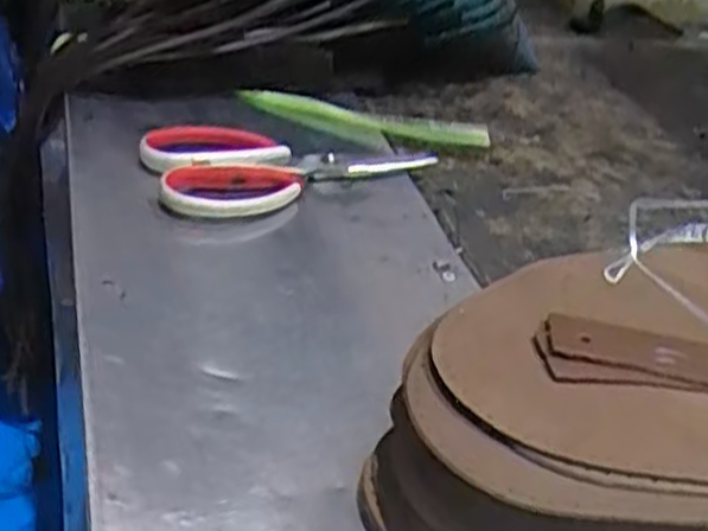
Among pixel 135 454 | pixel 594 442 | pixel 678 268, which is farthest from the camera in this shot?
pixel 678 268

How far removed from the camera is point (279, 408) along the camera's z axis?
0.444m

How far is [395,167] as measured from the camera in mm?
659

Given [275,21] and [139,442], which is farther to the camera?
[275,21]

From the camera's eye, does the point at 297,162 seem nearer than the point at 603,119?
Yes

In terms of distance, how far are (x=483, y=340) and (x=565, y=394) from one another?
4.4cm

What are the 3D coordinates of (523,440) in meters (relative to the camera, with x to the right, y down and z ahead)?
(0.065, 0.067, 0.345)

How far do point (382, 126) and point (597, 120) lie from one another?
0.762 ft

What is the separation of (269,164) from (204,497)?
0.845 feet

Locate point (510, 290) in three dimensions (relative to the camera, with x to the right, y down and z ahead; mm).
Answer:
(73, 12, 418)

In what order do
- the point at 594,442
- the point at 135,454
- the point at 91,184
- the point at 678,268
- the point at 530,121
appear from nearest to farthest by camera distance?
the point at 594,442 < the point at 135,454 < the point at 678,268 < the point at 91,184 < the point at 530,121

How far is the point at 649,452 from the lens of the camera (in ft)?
1.136

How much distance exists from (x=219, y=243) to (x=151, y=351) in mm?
116

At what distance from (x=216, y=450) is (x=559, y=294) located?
17.5 centimetres

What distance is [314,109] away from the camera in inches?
24.59

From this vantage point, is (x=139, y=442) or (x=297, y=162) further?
(x=297, y=162)

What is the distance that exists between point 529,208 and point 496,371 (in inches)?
11.82

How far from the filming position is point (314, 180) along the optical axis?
0.608 m

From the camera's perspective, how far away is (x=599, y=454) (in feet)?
1.114

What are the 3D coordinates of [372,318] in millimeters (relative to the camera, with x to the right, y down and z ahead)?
(11, 30, 512)

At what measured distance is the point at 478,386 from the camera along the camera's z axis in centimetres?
36.5

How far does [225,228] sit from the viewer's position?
564 millimetres

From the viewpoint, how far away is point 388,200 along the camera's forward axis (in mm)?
619
